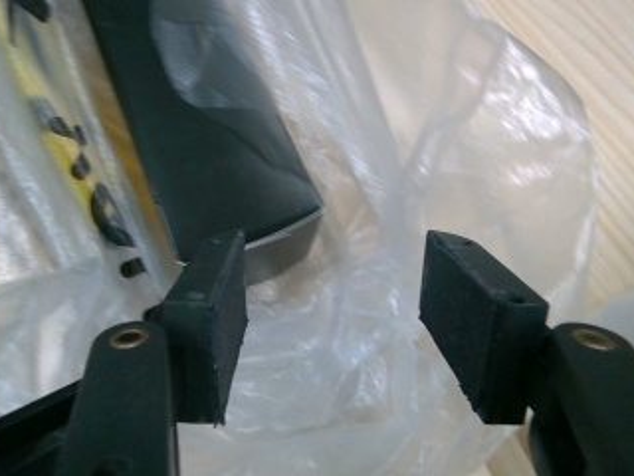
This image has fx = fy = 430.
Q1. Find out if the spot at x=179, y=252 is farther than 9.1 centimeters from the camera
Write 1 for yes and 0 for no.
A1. 1

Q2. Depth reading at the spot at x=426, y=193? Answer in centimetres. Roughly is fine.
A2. 20

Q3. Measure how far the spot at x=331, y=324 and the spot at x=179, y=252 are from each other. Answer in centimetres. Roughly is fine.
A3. 8

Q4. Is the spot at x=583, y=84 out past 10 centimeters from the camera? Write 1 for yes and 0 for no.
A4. 1

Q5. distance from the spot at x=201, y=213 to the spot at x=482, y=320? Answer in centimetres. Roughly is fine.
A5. 9

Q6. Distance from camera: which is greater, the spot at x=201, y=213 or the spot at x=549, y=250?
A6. spot at x=549, y=250

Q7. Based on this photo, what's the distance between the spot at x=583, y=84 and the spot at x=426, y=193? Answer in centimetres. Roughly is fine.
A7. 11

